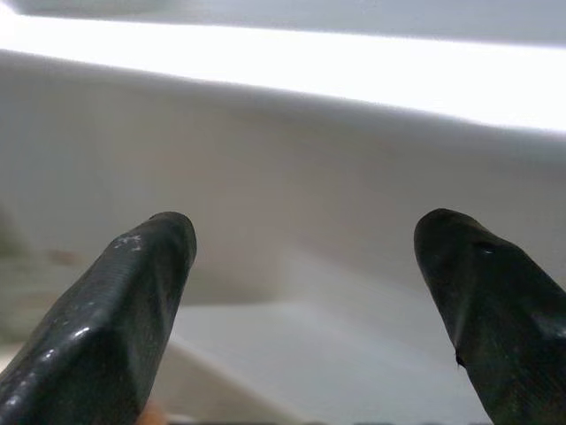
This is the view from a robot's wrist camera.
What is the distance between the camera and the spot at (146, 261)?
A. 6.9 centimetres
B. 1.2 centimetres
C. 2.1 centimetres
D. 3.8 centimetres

A

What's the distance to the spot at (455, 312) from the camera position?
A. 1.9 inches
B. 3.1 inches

B

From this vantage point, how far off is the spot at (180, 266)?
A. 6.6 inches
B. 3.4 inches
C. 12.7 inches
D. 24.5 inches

B

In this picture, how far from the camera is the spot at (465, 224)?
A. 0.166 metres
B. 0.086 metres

B

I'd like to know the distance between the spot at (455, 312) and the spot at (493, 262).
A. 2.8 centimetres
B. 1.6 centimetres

B

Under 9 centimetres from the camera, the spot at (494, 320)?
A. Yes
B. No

A

